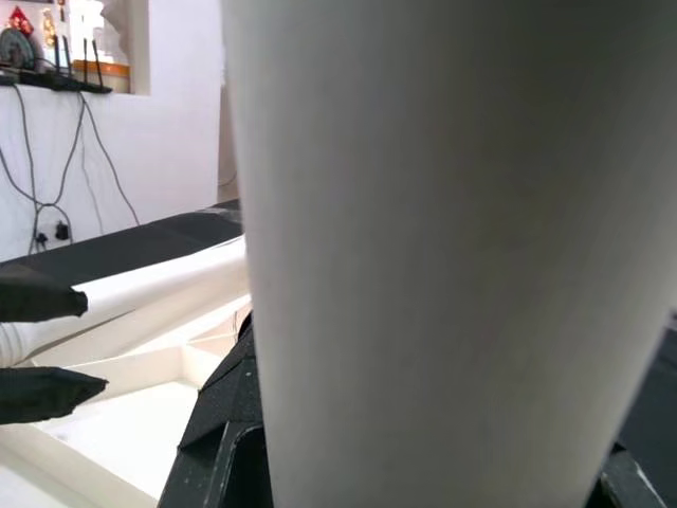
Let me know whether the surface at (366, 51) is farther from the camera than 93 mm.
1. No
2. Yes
1
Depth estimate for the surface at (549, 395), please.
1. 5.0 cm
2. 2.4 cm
1
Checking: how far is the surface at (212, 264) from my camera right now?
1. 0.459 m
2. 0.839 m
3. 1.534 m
1
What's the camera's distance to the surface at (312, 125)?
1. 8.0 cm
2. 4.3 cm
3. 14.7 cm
2
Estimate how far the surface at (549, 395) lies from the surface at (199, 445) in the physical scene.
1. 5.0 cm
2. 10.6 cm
1
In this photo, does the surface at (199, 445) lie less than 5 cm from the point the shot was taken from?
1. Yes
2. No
2
